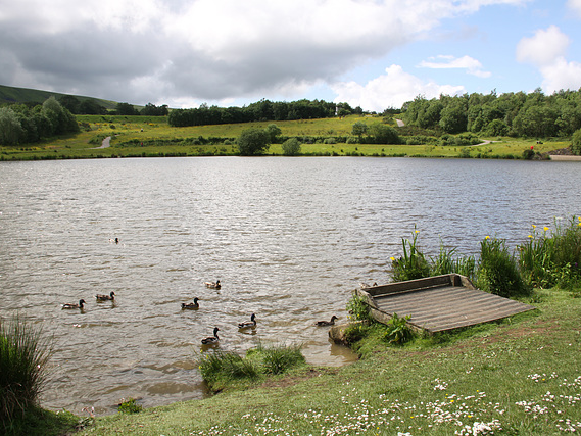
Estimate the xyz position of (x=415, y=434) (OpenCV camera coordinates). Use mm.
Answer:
(1728, 3009, 5800)

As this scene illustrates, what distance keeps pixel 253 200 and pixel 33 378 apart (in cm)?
3828

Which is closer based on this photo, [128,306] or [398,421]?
[398,421]

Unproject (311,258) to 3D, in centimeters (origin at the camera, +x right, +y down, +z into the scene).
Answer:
(116, 223, 2267)

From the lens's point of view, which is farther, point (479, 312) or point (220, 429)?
point (479, 312)

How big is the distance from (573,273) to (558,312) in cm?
491

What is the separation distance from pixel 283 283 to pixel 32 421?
12387 mm

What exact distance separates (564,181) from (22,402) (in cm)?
7577

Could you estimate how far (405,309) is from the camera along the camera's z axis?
12.7 metres

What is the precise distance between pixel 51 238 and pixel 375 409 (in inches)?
1050

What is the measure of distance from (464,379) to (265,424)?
369 cm

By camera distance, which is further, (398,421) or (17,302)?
(17,302)

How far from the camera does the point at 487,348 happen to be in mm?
9377

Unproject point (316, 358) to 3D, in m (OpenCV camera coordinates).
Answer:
(0.72, 3.99, 11.74)

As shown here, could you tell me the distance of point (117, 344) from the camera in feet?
42.2

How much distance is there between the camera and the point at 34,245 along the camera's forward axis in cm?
2515

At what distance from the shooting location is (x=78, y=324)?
14.4m

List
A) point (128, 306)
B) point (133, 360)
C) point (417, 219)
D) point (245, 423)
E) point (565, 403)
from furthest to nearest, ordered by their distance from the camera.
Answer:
1. point (417, 219)
2. point (128, 306)
3. point (133, 360)
4. point (245, 423)
5. point (565, 403)

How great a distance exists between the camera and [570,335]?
916cm

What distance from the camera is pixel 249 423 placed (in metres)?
7.02

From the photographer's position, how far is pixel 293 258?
22727mm

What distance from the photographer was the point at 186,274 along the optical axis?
20332mm

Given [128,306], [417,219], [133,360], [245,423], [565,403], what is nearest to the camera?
[565,403]
